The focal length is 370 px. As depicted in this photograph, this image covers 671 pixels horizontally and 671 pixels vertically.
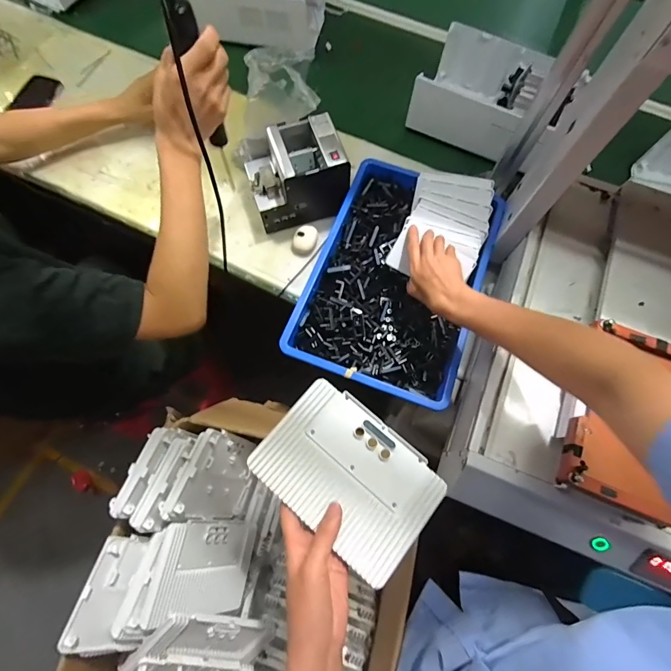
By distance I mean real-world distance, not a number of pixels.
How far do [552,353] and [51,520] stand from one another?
6.663 ft

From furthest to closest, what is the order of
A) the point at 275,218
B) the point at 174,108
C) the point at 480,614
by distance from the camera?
the point at 275,218 → the point at 174,108 → the point at 480,614

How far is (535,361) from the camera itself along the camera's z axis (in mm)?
416

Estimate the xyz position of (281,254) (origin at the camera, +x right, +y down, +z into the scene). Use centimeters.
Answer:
(-10.9, -16.5, 75.3)

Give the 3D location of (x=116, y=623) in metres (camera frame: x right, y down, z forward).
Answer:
(-0.296, 0.391, 0.501)

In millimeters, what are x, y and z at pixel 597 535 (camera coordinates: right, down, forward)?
(335, 256, 473)

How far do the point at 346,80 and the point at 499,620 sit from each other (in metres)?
1.25

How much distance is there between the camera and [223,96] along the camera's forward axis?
1.737ft

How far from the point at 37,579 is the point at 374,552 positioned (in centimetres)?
184.2

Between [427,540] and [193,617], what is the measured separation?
512mm

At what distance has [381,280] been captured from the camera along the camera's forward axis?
683 millimetres

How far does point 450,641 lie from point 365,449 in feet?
0.77

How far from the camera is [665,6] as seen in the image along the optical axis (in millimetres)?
336

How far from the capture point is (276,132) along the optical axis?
66.8 cm

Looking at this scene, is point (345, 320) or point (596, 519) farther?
point (345, 320)

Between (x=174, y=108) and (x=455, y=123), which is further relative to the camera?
(x=455, y=123)

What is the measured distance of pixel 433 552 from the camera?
2.665ft

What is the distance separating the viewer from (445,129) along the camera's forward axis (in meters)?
0.80

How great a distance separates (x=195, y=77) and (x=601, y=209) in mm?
660

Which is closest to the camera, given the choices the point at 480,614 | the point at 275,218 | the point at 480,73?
the point at 480,614

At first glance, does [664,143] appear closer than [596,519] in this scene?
No

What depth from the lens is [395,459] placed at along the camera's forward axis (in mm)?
414

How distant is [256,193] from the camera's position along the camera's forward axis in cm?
70.4
